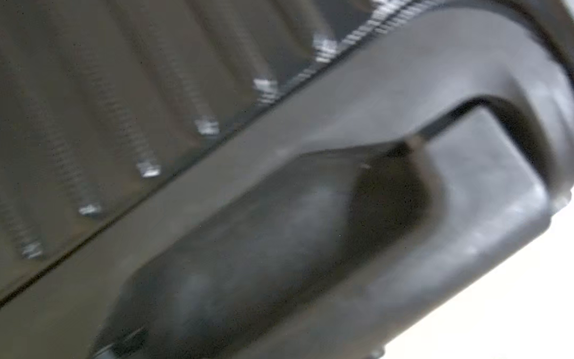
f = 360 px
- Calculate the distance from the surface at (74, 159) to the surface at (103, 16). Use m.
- About 0.041 metres, straight-line.
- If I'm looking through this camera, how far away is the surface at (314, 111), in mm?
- Roughly 100 millimetres.
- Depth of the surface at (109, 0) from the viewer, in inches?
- I'd say 4.6 inches.
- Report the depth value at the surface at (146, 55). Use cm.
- Roughly 11.3 centimetres from the viewpoint.
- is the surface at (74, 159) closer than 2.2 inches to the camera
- no
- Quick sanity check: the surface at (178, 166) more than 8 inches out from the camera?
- no
